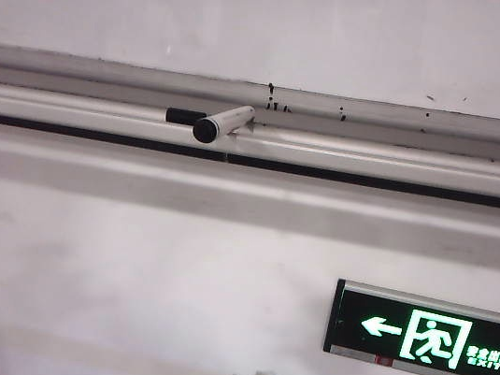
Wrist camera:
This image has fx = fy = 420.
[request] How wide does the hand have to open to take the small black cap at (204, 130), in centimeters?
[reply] 1.5 centimeters.
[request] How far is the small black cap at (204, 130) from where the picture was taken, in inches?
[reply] 10.6 inches.
